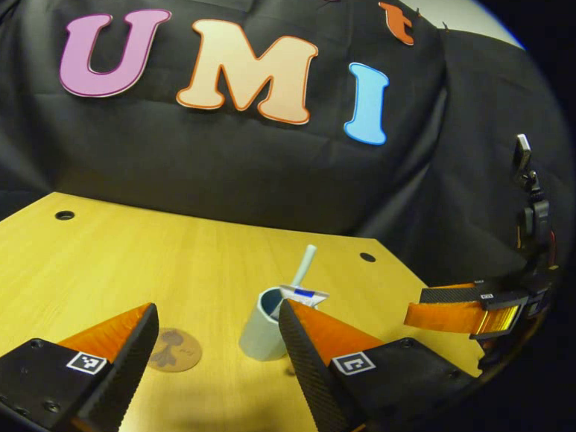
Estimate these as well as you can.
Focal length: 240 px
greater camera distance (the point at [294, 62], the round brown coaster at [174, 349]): The point at [294, 62].
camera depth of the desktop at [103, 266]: 31.9 cm.
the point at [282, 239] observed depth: 65.0 cm.
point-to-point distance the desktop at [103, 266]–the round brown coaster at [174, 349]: 22.0 cm.
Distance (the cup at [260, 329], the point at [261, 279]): 20.5 cm.
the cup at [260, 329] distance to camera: 25.1 cm.
